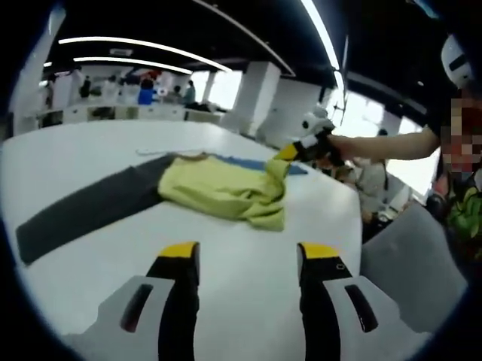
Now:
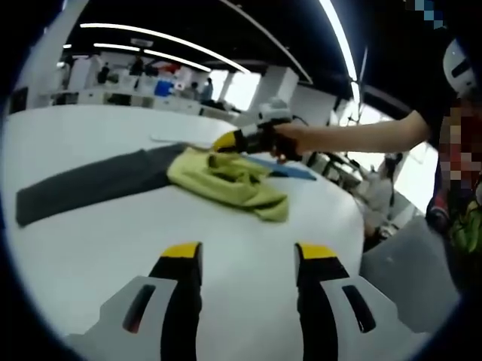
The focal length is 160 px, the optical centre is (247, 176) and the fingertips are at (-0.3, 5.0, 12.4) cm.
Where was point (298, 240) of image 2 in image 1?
[300, 241]
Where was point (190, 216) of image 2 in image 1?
[188, 232]
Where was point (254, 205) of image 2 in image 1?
[251, 215]
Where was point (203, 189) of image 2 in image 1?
[197, 203]
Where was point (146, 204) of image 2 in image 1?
[142, 225]
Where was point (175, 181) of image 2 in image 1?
[167, 197]
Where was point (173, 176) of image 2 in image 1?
[164, 191]
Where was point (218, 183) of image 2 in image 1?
[211, 194]
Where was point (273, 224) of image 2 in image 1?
[271, 231]
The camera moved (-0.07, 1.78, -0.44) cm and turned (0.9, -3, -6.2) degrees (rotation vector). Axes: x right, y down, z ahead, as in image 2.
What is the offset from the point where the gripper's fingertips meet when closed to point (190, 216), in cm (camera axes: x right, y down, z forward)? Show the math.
Same point in image 1: (188, 232)
Lens distortion: too large to triangulate
Estimated depth ≈ 21.5 cm
Right of the camera ≈ -8.1 cm
Down from the camera ≈ 5.7 cm
Offset = (right, down, depth) − fingertips = (-8.1, 5.7, 21.5) − (-0.3, 5.0, 12.4) = (-7.8, 0.7, 9.1) cm
Is that point where the fingertips would close? no
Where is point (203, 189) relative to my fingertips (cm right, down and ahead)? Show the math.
Same point in image 1: (197, 203)
Lens distortion: small
With the camera's turn undone = (197, 203) rotated by (-0.9, 3, 6.2) degrees = (203, 200)
Disparity in y = 200 − 189 = 11 px
Pixels from centre = 200 − 176 = 24 px
Depth = (focal length × move down − pixels from centre × move ahead) ÷ disparity = (160 × 1.78 − 24 × (-0.44)) ÷ 11 = (284.8 − (-10.56)) ÷ 11 = 295.36 ÷ 11 = 26.9 cm
Right of the camera ≈ -7.5 cm
Down from the camera ≈ 2.3 cm
Offset = (right, down, depth) − fingertips = (-7.5, 2.3, 26.9) − (-0.3, 5.0, 12.4) = (-7.2, -2.7, 14.5) cm
Is that point where the fingertips would close? no
